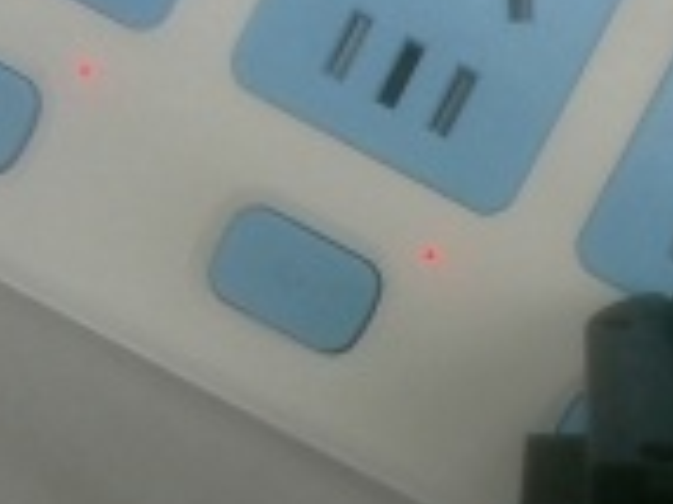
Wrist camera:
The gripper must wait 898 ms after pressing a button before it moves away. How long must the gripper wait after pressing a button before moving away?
It must wait 898 ms.
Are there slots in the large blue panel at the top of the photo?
Yes, there are.
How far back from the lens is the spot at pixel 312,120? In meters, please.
Roughly 0.114 meters.
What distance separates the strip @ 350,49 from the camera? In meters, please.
It's 0.113 meters away.
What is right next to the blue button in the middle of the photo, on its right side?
A small glowing red light is just to the right of the blue button.
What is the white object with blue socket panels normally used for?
It is normally used to supply electricity to several plugged-in devices.
